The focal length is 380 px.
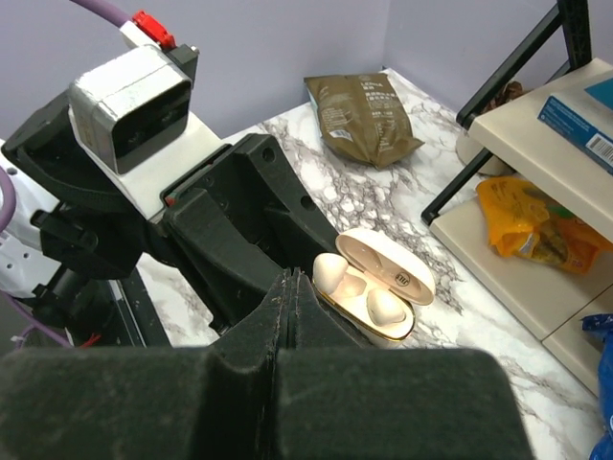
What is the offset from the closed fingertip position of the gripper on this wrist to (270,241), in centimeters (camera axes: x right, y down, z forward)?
(-1.6, -1.4, 7.0)

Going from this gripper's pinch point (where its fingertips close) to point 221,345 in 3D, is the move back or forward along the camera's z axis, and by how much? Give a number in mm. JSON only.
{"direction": "back", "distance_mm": 69}

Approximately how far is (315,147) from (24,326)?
22.68 inches

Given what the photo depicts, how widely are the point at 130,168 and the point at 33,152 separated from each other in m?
0.07

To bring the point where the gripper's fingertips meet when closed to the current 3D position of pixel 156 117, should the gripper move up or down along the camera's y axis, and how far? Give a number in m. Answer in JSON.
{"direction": "up", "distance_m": 0.067}

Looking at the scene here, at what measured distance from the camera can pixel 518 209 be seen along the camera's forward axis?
53.5cm

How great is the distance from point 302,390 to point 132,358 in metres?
0.02

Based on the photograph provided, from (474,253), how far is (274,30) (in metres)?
0.55

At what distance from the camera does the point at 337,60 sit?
86.2 cm

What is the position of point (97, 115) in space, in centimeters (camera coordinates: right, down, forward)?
(-7.7, -4.2, 13.5)

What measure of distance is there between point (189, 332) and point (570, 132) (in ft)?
1.81

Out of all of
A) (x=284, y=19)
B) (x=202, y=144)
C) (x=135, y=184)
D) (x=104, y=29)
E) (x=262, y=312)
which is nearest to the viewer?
(x=262, y=312)

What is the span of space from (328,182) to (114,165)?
56.4 cm

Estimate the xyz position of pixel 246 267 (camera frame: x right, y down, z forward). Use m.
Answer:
(-0.029, 0.017, 0.177)

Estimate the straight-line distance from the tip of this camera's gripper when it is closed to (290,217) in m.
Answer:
0.06

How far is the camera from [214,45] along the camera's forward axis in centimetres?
67.6

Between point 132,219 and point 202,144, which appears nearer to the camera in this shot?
point 202,144

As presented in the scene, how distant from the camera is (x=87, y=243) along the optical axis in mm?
272

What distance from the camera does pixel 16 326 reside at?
55.4cm

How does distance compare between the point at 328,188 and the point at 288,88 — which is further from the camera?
the point at 288,88

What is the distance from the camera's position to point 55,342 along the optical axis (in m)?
0.53

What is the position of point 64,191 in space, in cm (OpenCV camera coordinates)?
(-13.9, -2.3, 21.2)

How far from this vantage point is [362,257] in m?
0.19

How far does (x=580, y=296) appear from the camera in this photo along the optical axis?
534 millimetres

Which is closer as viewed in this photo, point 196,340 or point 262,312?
point 262,312

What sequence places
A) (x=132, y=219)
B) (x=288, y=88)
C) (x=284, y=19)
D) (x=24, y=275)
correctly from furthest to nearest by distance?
(x=288, y=88), (x=284, y=19), (x=24, y=275), (x=132, y=219)

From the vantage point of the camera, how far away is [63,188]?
210mm
